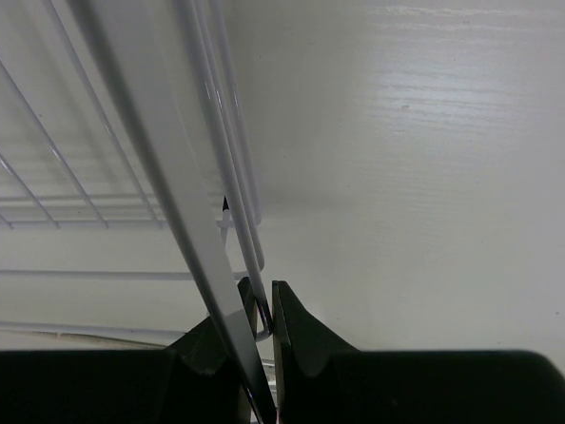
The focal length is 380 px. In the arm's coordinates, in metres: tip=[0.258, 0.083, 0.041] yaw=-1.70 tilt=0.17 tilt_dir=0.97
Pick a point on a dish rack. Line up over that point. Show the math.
Dish rack: at (109, 40)
Going straight down, the gripper lands at: (278, 193)
Offset right in the picture: about -0.011 m
Offset up in the picture: about 0.105 m
Picture right, in the arm's axes = (cos(yaw), sin(yaw)) = (cos(-1.70), sin(-1.70)) = (-0.129, -0.992)
Picture up, in the arm's axes = (-sin(yaw), cos(yaw)) = (0.992, -0.129)
Move = offset right * picture right + offset up * picture up = -0.011 * (-0.129, -0.992) + 0.105 * (0.992, -0.129) = (0.106, -0.003) m
Target = tip + move = (0.258, 0.083) + (0.106, -0.003) = (0.364, 0.080) m
Distance to move = sqrt(0.106^2 + (-0.003)^2) = 0.106 m
Lined up before moving (within 0.02 m)? 0.106 >= 0.02, so no
